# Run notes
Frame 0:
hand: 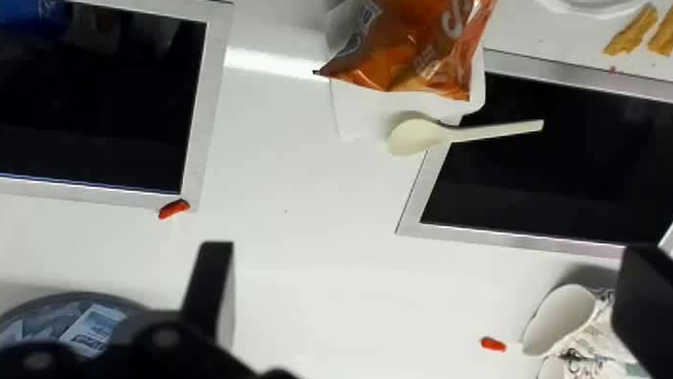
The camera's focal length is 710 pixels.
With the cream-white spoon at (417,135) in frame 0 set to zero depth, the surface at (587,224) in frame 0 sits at 10 centimeters.
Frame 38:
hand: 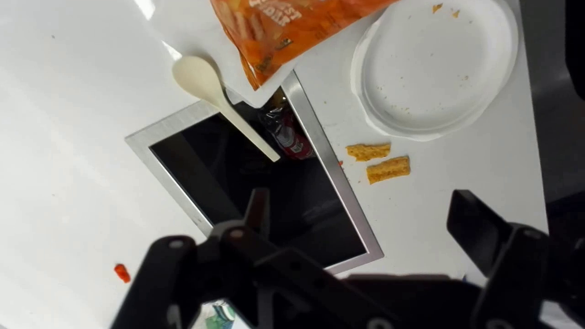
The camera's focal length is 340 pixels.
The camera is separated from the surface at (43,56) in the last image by 30 centimeters.
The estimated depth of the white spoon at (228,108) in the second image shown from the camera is 33 centimeters.
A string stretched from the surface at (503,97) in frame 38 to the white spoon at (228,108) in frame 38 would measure 27 centimeters.
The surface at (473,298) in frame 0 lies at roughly 71 centimeters from the camera.
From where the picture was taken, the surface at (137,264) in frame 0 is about 62 centimeters away.
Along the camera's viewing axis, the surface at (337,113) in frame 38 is 34 centimeters out.
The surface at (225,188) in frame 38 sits 38 centimeters from the camera.
